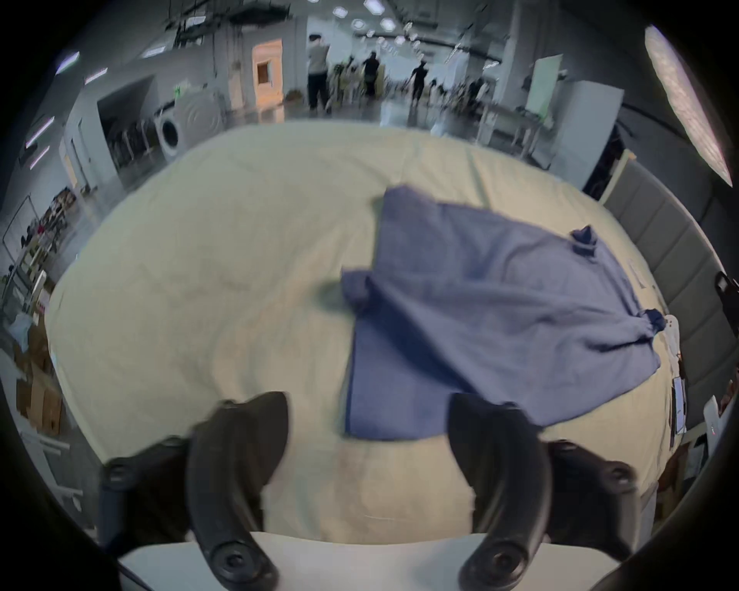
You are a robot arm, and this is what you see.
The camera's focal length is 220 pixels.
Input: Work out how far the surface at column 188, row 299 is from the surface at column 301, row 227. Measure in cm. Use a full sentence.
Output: The 3D distance between the surface at column 188, row 299 and the surface at column 301, row 227 comes to 16.3 centimetres.
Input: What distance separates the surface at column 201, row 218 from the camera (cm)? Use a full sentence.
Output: Relative to the camera, the surface at column 201, row 218 sits at a depth of 27.3 centimetres.
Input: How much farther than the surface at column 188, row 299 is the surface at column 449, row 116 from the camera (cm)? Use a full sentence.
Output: The surface at column 449, row 116 sits deeper in the scene than the surface at column 188, row 299, by 371.9 centimetres.
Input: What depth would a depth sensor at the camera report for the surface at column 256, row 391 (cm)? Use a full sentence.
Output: Relative to the camera, the surface at column 256, row 391 sits at a depth of 14.8 centimetres.
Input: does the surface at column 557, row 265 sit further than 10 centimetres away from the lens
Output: yes
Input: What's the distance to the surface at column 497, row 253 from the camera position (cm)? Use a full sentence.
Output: The surface at column 497, row 253 sits 26.3 centimetres from the camera.
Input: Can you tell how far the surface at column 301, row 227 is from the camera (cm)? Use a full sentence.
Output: The z-distance from the camera to the surface at column 301, row 227 is 26.2 centimetres.
